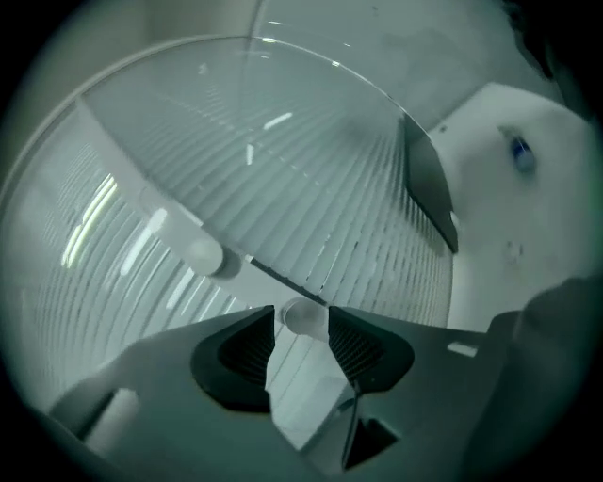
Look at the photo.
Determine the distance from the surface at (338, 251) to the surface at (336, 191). 9.6 cm
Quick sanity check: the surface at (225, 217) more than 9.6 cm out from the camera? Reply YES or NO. YES
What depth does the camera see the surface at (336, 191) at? 21.3 cm
